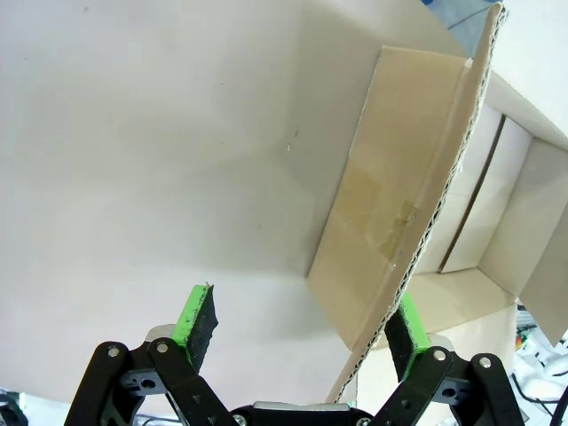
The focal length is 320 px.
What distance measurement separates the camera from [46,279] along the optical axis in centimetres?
21.7

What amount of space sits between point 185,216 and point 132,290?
8.5cm

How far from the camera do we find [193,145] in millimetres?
232

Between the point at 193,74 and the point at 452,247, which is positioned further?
the point at 452,247

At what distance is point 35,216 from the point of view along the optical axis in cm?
19.5

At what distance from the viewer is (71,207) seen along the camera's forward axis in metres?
0.21

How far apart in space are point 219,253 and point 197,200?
0.06 meters

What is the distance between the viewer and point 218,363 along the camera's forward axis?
1.121 feet

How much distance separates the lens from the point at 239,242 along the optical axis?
285 mm

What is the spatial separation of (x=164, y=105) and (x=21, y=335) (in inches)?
10.17

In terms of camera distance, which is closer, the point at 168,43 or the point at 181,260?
the point at 168,43

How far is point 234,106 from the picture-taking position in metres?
0.23

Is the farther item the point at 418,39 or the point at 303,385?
the point at 303,385

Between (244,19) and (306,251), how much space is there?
8.73 inches

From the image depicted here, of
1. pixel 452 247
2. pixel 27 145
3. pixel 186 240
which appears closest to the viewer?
pixel 27 145

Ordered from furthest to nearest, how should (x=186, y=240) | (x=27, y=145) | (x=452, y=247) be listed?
(x=452, y=247) > (x=186, y=240) > (x=27, y=145)

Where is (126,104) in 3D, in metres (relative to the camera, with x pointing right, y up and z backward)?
(-0.117, 0.089, -0.197)

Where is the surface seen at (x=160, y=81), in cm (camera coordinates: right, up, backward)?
(-9.3, 10.6, -20.0)

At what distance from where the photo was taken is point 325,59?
0.799ft

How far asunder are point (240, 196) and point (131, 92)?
0.401 feet

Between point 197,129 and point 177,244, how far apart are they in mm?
98

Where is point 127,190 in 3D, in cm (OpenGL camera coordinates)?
(-12.5, 3.0, -22.3)

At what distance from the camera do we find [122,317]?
0.26 metres
